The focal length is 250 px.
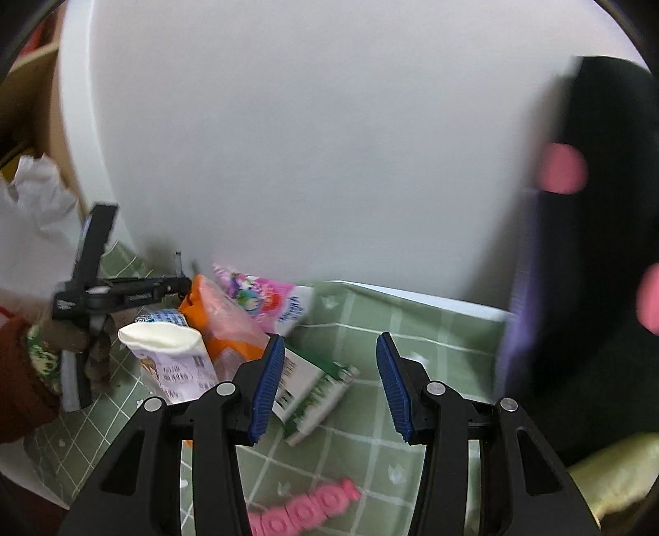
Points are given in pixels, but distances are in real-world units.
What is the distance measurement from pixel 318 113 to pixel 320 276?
0.16 metres

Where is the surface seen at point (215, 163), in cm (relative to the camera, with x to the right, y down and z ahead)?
(-11.5, -11.7, 22.2)

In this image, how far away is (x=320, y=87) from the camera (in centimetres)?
15.2

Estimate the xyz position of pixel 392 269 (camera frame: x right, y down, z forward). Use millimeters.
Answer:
(61, -8, 239)

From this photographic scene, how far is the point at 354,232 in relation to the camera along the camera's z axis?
22.7 centimetres

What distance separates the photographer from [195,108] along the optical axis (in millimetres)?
185

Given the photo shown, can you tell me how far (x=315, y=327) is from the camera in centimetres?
25.9

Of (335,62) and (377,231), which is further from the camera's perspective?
(377,231)

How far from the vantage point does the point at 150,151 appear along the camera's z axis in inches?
9.18

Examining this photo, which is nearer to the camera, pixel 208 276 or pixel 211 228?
pixel 211 228

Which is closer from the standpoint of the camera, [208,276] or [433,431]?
[433,431]

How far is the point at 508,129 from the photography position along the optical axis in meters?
0.12

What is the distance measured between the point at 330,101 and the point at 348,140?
3.5 cm

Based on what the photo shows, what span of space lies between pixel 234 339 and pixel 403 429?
16.7cm

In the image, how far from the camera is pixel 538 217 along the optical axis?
0.440ft

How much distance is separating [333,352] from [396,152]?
0.18m

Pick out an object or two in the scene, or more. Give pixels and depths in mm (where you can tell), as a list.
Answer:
- crinkly orange plastic snack bag (224,325): 204 mm
- pink printed cartoon packet (267,305)
- pink ridged plastic strip (304,511)
- flattened green-and-white drink carton (315,396): 191 mm

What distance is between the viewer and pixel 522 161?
13.4cm
